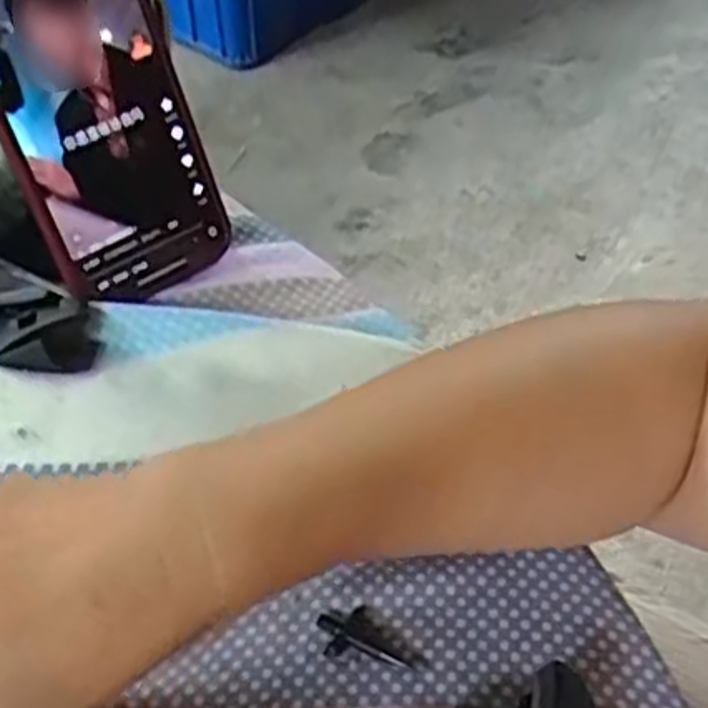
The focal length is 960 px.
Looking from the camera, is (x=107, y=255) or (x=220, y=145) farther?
(x=220, y=145)

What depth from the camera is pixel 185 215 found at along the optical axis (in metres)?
0.424

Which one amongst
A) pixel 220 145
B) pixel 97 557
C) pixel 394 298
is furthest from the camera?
pixel 220 145

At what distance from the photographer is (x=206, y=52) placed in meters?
2.339

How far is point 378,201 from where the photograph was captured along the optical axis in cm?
190.2

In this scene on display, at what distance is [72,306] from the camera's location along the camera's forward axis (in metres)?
0.388

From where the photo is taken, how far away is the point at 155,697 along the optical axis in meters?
0.280

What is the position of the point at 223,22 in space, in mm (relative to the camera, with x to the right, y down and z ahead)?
(-292, -718, 2259)

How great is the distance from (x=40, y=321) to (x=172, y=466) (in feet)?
0.530

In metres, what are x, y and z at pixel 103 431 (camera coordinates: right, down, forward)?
(-0.094, 0.030, 0.359)

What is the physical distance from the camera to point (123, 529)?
234 mm

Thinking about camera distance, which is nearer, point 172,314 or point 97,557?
point 97,557

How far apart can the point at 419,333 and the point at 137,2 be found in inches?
48.62

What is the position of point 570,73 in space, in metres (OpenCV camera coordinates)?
(0.460, -0.583, 2.197)

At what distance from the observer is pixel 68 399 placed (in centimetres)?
37.2

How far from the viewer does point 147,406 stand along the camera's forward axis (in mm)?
367

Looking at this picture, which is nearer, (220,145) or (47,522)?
(47,522)

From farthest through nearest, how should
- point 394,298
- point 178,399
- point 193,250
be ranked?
1. point 394,298
2. point 193,250
3. point 178,399

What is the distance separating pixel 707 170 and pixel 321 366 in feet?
5.662

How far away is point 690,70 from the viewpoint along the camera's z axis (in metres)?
2.198

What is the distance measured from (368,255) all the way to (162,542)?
1.580 m

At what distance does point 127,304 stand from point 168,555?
0.180m

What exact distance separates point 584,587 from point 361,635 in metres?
0.075
